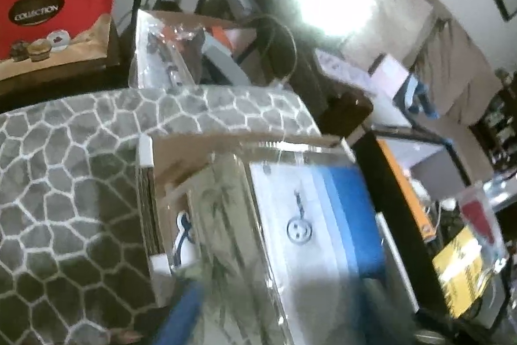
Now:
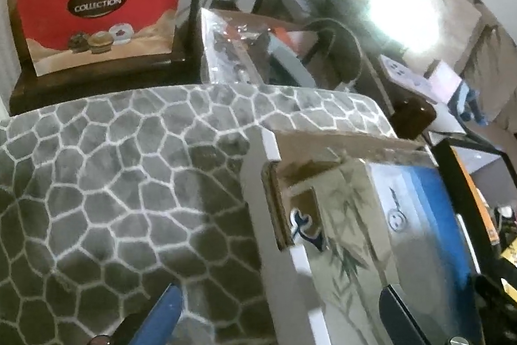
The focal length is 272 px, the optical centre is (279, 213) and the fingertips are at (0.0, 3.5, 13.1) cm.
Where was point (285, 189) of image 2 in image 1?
[169, 194]
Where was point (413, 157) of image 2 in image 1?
[327, 156]
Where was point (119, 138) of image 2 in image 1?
[30, 151]
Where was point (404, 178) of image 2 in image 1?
[313, 179]
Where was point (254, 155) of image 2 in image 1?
[136, 162]
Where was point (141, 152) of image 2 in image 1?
[48, 164]
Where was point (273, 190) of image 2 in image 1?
[149, 197]
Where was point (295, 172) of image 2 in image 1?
[179, 176]
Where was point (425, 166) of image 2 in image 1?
[341, 164]
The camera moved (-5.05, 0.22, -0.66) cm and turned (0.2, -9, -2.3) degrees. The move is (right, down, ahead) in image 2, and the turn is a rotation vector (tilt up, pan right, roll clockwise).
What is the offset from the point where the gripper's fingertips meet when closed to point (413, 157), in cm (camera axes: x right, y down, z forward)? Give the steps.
Same point in image 1: (327, 156)
Lens distortion: too large to triangulate
Estimated depth ≈ 22.3 cm
Right of the camera ≈ 12.3 cm
Down from the camera ≈ -5.0 cm
Offset = (right, down, depth) − fingertips = (12.3, -5.0, 22.3) − (0.0, 3.5, 13.1) = (12.3, -8.5, 9.2) cm
Would closing now pinch that exact spot? no
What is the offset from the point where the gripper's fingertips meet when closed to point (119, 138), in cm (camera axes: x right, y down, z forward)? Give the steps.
Same point in image 1: (30, 151)
Lens distortion: too large to triangulate
Estimated depth ≈ 19.2 cm
Right of the camera ≈ -13.2 cm
Down from the camera ≈ -6.2 cm
Offset = (right, down, depth) − fingertips = (-13.2, -6.2, 19.2) − (0.0, 3.5, 13.1) = (-13.2, -9.7, 6.1) cm
Would closing now pinch that exact spot? no
